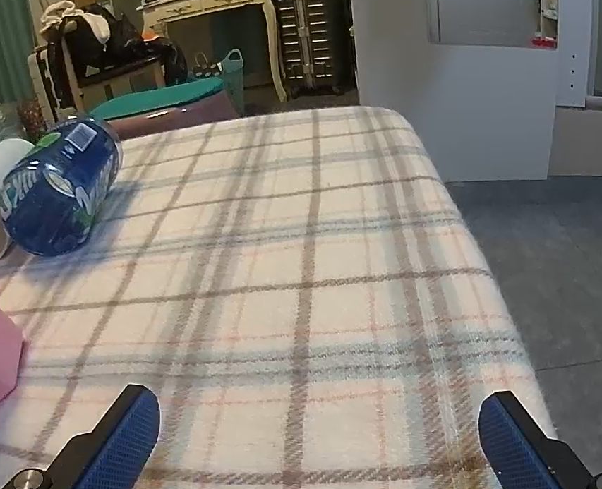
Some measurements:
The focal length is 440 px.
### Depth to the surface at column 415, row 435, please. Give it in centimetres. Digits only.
12.6

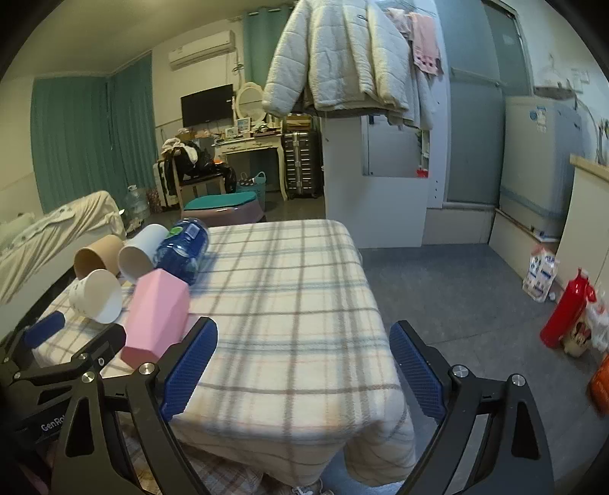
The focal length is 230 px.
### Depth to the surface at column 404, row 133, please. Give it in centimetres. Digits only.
247.7

